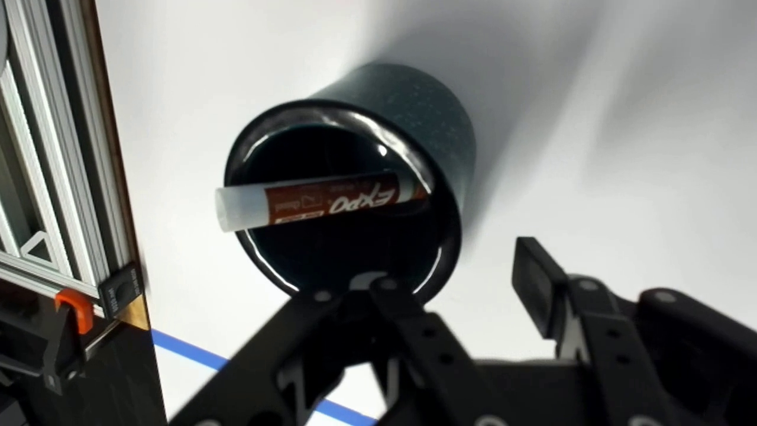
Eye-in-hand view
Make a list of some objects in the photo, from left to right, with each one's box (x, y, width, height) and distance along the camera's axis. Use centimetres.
1. orange clamp: [54, 288, 40, 47]; 35.5 cm
2. blue tape: [151, 329, 225, 97]; 42.8 cm
3. brown expo marker: [215, 172, 212, 60]; 17.2 cm
4. dark green mug: [224, 64, 251, 239]; 15.2 cm

